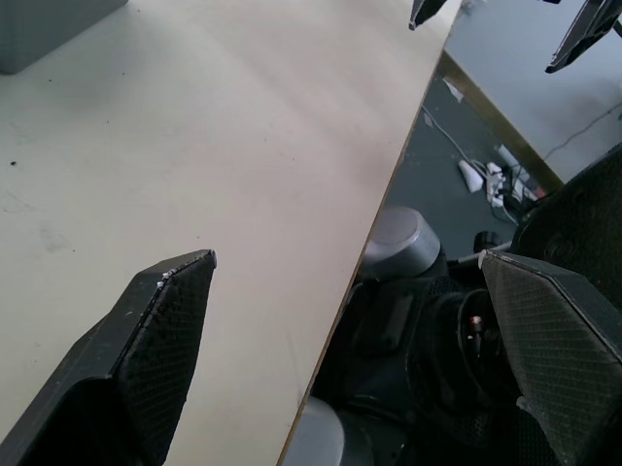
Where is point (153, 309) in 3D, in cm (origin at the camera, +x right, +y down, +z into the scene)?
(-2.8, 1.3, 6.6)

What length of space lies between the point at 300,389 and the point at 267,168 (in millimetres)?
117

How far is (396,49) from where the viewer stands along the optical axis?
14.51 inches

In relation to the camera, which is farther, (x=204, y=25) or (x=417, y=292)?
(x=417, y=292)

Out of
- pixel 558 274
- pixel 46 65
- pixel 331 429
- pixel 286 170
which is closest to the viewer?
pixel 558 274

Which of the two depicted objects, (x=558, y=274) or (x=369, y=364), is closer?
(x=558, y=274)

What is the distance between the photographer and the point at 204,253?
0.092m

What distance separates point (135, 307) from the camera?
0.066 metres

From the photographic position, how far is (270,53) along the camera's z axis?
0.863 feet

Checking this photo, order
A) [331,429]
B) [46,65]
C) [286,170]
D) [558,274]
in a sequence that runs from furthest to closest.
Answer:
[331,429] → [286,170] → [46,65] → [558,274]

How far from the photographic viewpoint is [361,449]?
0.283m

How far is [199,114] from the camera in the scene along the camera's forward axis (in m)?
0.206

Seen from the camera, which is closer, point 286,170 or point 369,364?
point 286,170

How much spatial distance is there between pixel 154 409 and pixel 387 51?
367 mm

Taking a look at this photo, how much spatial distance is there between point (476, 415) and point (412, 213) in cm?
23.1

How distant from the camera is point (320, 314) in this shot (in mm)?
194

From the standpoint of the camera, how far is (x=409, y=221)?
1.419 ft

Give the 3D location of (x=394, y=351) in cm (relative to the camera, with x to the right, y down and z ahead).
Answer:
(6.5, 9.3, 29.9)

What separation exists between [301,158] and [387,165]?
76mm

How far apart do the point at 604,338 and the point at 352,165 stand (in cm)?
20.7

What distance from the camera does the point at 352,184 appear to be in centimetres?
24.8

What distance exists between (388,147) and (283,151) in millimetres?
98

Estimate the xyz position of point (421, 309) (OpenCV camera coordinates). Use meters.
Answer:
(0.090, 0.063, 0.313)
